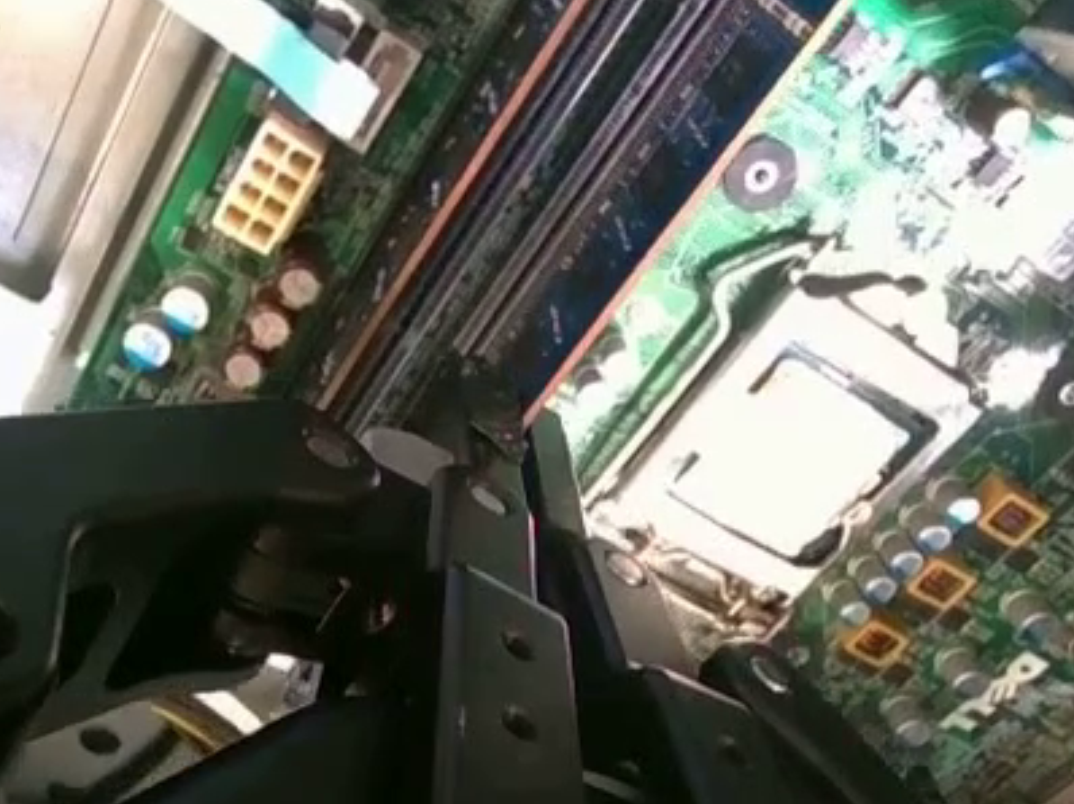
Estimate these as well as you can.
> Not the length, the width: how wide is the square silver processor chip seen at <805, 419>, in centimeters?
5.6 cm
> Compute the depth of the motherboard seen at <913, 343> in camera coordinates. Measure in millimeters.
186 mm
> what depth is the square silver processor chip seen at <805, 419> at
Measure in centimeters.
19.2 cm
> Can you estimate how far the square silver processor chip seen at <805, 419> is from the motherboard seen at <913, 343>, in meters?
0.022 m
